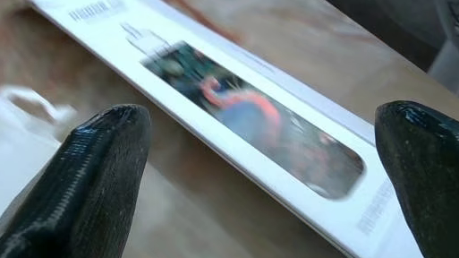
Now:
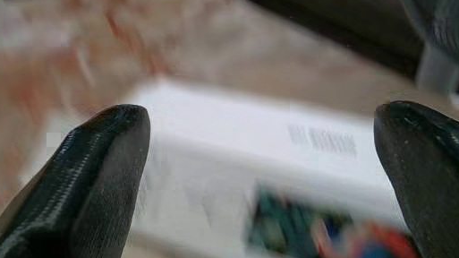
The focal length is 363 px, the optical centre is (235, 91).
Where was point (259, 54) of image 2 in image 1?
[276, 8]
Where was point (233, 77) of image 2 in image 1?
[246, 22]
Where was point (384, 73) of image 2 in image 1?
[396, 56]
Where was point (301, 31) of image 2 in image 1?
[323, 0]
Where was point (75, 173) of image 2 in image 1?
on the gripper
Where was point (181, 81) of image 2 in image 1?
[192, 12]
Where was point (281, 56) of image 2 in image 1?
[297, 16]
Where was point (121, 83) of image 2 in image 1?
out of view
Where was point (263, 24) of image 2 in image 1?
out of view
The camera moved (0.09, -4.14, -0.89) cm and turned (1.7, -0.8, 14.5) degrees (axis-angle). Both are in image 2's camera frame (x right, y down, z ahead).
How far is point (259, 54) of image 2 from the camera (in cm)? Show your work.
Match in image 1: (276, 8)
Lens distortion: small
Without the rotation = (276, 8) rotated by (-1.7, 0.8, -14.5) degrees = (260, 11)
Parallax in y = 11 − 54 = -43 px
Pixels from centre = 11 − 91 = -80 px
Depth = (focal length × move down − pixels from centre × move ahead) ÷ parallax = (363 × (-4.14) − (-80) × (-0.89)) ÷ (-43) = (-1502.82 − 71.2) ÷ (-43) = -1574.02 ÷ (-43) = 36.6 cm
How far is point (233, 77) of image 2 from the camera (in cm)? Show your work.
Match in image 1: (246, 22)
Lens distortion: small
Without the rotation = (246, 22) rotated by (-1.7, 0.8, -14.5) degrees = (235, 32)
Parallax in y = 32 − 77 = -45 px
Pixels from centre = 32 − 91 = -59 px
Depth = (focal length × move down − pixels from centre × move ahead) ÷ parallax = (363 × (-4.14) − (-59) × (-0.89)) ÷ (-45) = (-1502.82 − 52.51) ÷ (-45) = -1555.33 ÷ (-45) = 34.6 cm
